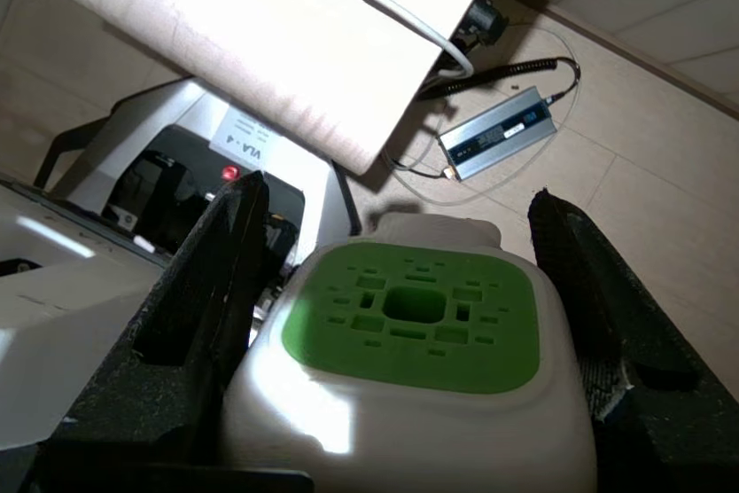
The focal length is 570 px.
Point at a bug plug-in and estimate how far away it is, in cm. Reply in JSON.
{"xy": [413, 372], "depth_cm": 8.3}
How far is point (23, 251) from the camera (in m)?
0.399
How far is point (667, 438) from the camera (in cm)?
7.5
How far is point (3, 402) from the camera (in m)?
0.240
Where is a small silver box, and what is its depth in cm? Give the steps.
Pixel: (496, 131)
Endpoints: (448, 159), (547, 108)
Apparent size = √((547 - 448)² + (159 - 108)²) = 111 px
Actual size ≈ 21.3 cm
Distance from the camera = focal length · actual size / apparent size = 570 · 21.3 / 111 = 109.4 cm
